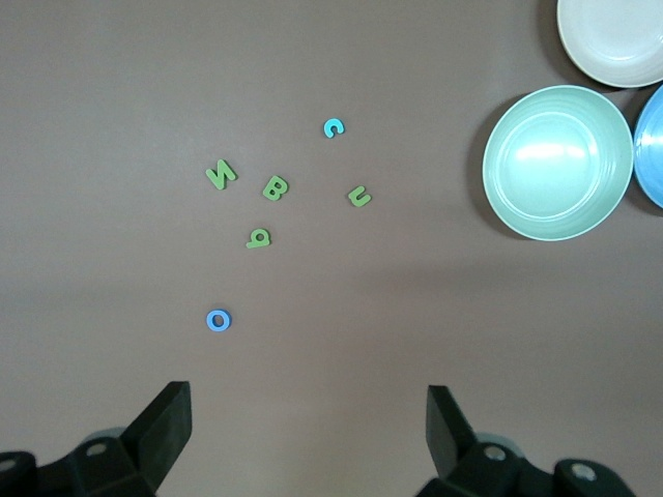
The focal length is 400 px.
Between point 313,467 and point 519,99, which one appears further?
point 313,467

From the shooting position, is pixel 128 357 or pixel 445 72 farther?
pixel 128 357

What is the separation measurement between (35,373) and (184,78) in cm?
47.9

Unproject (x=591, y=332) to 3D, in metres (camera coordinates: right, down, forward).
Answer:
(0.378, 0.118, 0.588)

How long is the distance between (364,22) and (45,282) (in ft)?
1.84

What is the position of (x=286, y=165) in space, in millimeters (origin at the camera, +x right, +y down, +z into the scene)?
(-65, -118, 539)

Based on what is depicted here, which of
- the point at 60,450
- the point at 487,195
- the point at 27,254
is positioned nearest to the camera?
the point at 487,195

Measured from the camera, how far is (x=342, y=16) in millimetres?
505

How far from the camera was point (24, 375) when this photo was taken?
587mm

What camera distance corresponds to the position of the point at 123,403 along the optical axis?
0.60 m

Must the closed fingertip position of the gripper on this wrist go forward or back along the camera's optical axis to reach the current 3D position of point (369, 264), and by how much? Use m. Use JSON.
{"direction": "forward", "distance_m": 0.401}

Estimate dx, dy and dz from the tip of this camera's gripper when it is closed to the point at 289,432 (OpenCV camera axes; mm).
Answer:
(-59, 212, 448)

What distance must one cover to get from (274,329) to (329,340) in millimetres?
82

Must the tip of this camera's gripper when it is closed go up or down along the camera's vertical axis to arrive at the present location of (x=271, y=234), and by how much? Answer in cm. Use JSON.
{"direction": "up", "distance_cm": 8.8}

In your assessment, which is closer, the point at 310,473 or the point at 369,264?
the point at 369,264

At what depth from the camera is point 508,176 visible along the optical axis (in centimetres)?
53.9

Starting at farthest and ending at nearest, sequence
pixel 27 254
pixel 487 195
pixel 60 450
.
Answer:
1. pixel 60 450
2. pixel 27 254
3. pixel 487 195

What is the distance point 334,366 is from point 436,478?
519 millimetres

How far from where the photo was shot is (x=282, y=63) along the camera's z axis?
0.52m

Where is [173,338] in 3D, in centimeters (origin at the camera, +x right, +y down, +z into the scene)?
(-23.4, 12.4, 58.1)

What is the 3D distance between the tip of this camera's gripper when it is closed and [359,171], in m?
0.42

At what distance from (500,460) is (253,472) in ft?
2.04

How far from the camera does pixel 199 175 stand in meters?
0.54

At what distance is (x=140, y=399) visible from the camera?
1.963 feet

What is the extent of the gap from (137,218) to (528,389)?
0.62m

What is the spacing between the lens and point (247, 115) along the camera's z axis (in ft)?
1.73

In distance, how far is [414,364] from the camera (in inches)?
23.38
